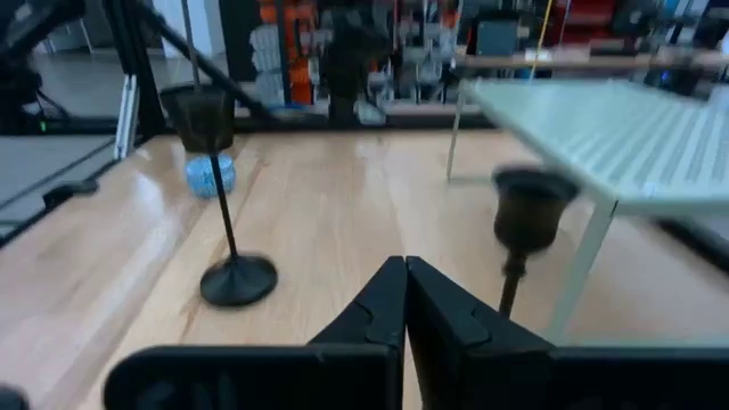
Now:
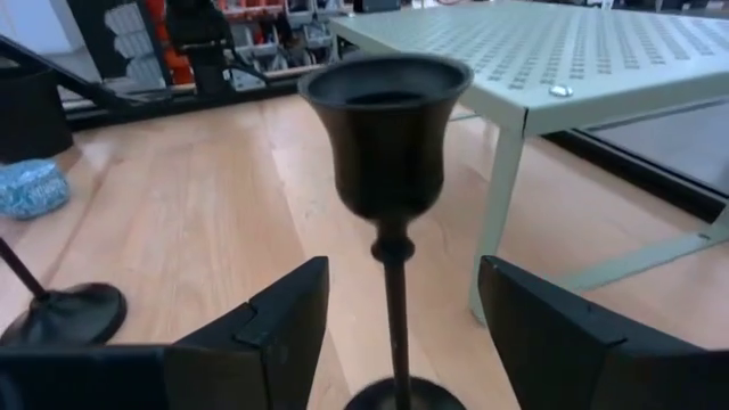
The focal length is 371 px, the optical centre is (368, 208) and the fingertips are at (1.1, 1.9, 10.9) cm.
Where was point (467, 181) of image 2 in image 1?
[557, 240]
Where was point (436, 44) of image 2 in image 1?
[553, 127]
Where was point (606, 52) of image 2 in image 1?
[701, 158]
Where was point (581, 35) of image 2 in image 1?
[685, 136]
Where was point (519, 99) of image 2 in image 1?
[613, 191]
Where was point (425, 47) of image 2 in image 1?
[543, 128]
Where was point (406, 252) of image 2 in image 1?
[520, 273]
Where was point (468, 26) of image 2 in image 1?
[583, 111]
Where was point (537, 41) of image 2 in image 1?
[642, 137]
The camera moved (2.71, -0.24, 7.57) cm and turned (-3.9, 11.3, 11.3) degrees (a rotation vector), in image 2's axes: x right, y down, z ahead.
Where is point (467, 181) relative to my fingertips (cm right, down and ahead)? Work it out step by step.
In image 1: (557, 240)
Lens distortion: small
Without the rotation = (557, 240) rotated by (3.9, -11.3, -11.3) degrees = (473, 185)
Shift in x = 473 − 467 = 6 px, too small to triangulate
Estimated depth ≈ 35.9 cm
Right of the camera = (x − centre x) × depth ÷ focal length = (467 − 368) × 35.9 ÷ 371 = 9.6 cm
Down from the camera = (y − centre y) × depth ÷ focal length = (181 − 208) × 35.9 ÷ 371 = -2.6 cm
Offset = (right, down, depth) − fingertips = (9.6, -2.6, 35.9) − (1.1, 1.9, 10.9) = (8.5, -4.5, 25.0) cm
Between the fingers? no
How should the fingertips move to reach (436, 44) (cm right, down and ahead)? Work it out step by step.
In image 1: (553, 127)
Lens distortion: small
Without the rotation = (553, 127) rotated by (3.9, -11.3, -11.3) degrees = (452, 81)
Shift in y = 81 − 44 = 37 px
Pixels from centre = 81 − 208 = -127 px
Depth = (focal length × move down − pixels from centre × move ahead) ÷ shift = (371 × (-0.24) − (-127) × 7.57) ÷ 37 = (-89.04 − (-961.39)) ÷ 37 = 872.35 ÷ 37 = 23.6 cm
Right of the camera = (x − centre x) × depth ÷ focal length = (436 − 368) × 23.6 ÷ 371 = 4.3 cm
Down from the camera = (y − centre y) × depth ÷ focal length = (44 − 208) × 23.6 ÷ 371 = -10.4 cm
Offset = (right, down, depth) − fingertips = (4.3, -10.4, 23.6) − (1.1, 1.9, 10.9) = (3.2, -12.3, 12.7) cm
Between the fingers? no
